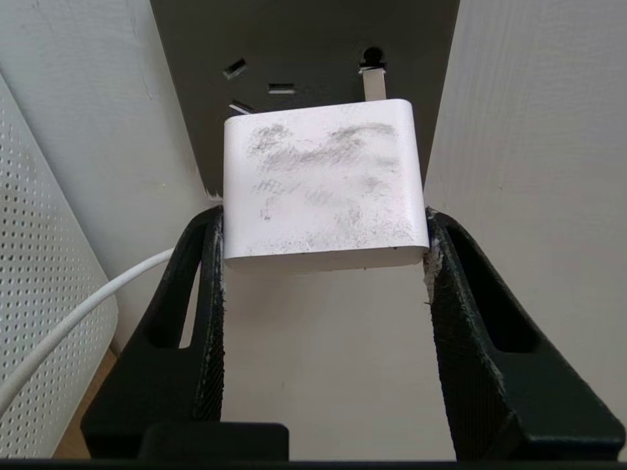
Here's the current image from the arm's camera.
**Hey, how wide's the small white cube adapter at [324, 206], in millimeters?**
57 mm

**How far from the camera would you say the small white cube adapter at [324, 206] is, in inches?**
4.7 in

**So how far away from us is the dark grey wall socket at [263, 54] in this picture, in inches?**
5.4 in

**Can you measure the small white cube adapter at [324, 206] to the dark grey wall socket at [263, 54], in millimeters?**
56 mm

